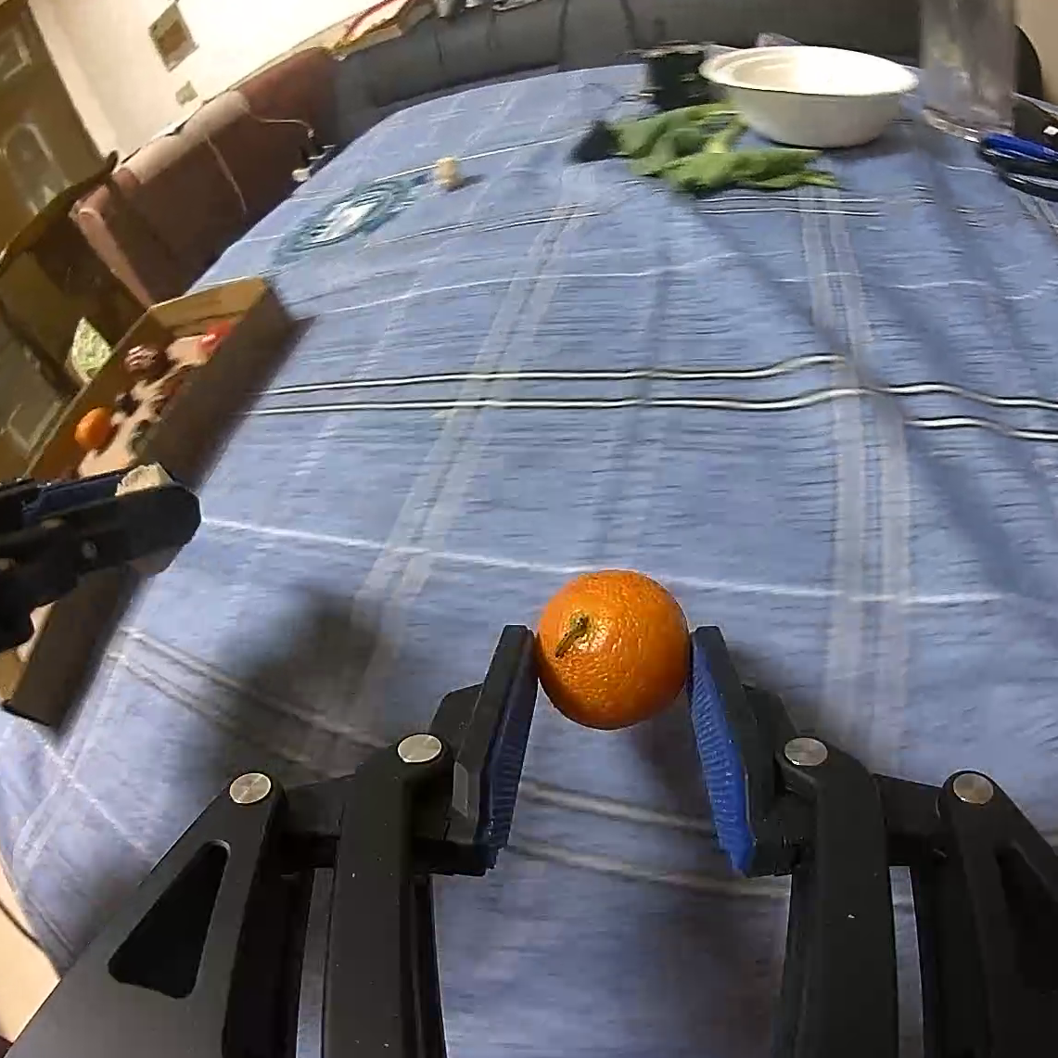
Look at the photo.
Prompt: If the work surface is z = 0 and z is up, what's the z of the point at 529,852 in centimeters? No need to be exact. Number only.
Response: 0

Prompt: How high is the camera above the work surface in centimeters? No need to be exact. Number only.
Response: 15

